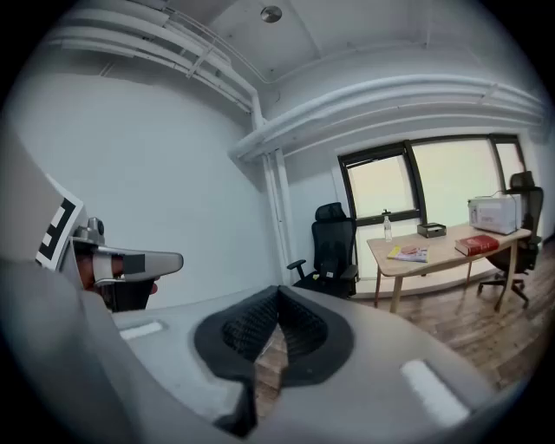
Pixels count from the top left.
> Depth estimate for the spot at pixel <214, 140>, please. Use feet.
4.3 ft
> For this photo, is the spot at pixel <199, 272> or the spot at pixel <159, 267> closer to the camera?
the spot at pixel <159, 267>
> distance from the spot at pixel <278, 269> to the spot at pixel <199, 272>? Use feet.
3.9 ft
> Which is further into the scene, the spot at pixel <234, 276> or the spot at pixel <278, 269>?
the spot at pixel <278, 269>
